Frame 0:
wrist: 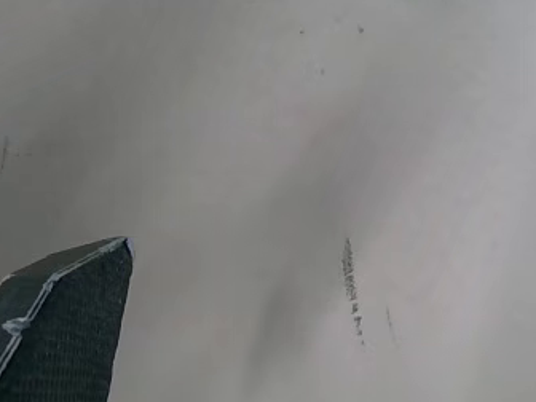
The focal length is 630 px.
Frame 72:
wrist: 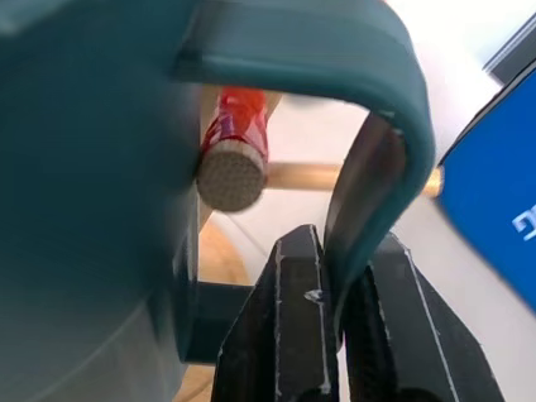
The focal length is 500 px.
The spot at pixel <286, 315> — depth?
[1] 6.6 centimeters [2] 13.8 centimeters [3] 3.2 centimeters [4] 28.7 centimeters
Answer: 1
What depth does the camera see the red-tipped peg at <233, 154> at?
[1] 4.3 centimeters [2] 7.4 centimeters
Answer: 2
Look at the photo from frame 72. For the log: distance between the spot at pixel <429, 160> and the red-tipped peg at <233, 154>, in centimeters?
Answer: 2.9 centimeters.
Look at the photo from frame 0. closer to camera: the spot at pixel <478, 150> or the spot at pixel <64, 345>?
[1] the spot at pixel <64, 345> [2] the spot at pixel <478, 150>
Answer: 1
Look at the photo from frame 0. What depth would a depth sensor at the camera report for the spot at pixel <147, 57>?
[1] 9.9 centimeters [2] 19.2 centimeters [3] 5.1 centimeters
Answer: 2
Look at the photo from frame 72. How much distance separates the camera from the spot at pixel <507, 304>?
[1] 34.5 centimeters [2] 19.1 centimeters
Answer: 1
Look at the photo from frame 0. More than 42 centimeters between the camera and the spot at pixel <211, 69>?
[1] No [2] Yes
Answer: 1
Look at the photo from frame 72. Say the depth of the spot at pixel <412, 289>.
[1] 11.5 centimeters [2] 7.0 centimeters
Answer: 2
